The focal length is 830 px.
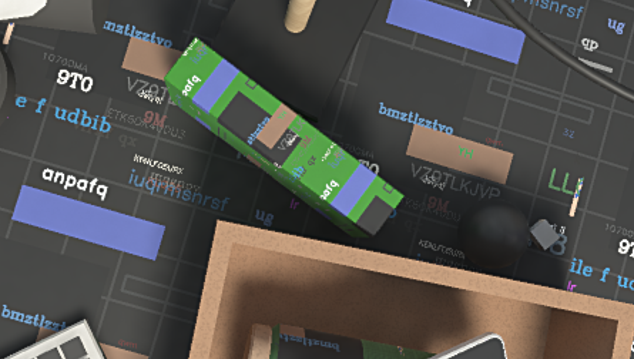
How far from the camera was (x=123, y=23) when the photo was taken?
0.68m

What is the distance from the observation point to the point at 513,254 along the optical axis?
0.65m

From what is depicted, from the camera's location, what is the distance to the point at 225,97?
1.909 ft

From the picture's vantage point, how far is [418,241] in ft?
2.27

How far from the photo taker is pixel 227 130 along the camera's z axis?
0.60 meters

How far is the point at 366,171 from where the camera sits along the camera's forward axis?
23.21 inches

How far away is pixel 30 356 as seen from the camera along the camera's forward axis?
63.7 cm

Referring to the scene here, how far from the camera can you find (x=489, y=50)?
0.71 metres
